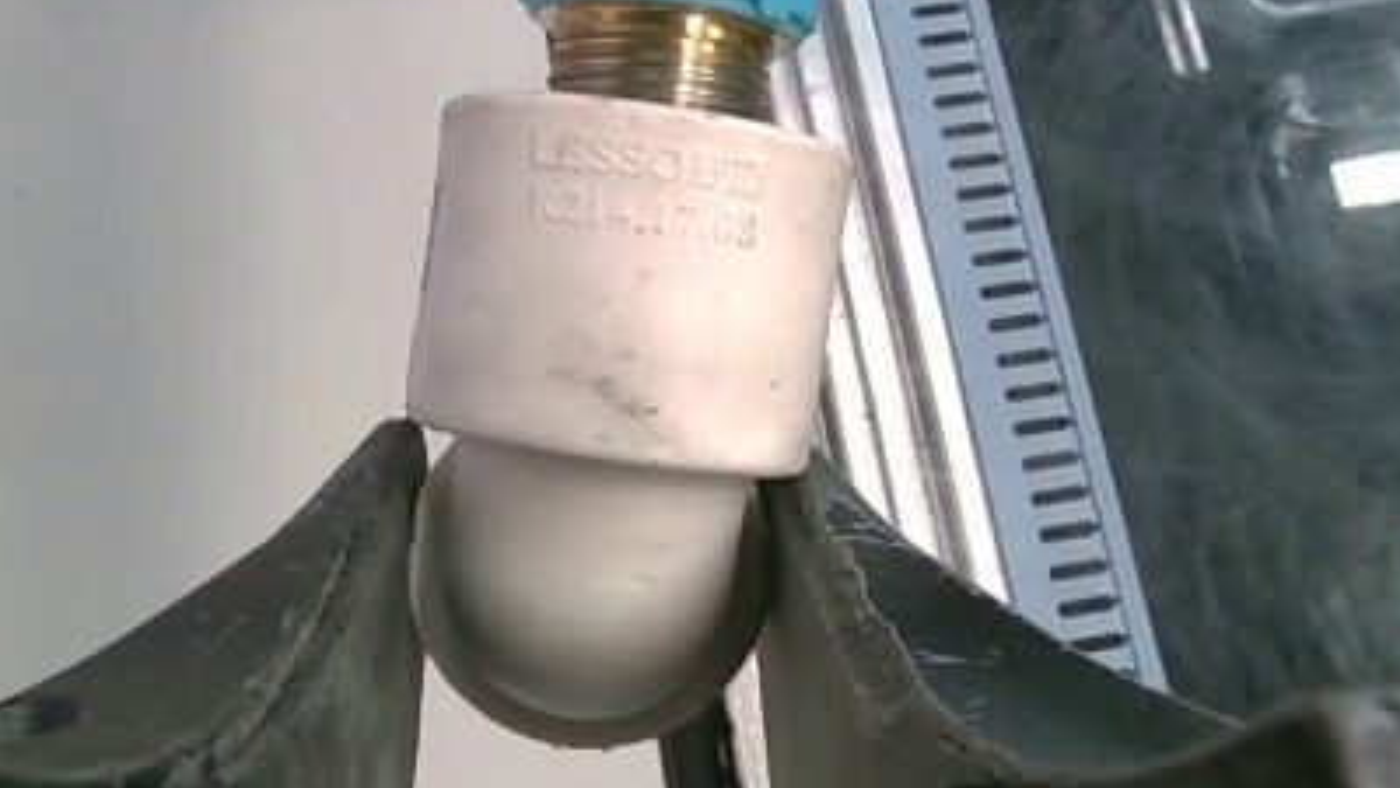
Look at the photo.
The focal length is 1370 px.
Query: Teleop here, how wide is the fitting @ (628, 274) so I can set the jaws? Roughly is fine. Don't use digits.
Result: four centimetres
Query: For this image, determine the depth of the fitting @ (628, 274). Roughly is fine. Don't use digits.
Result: eleven centimetres
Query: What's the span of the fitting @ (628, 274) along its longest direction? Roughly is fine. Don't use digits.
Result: seven centimetres
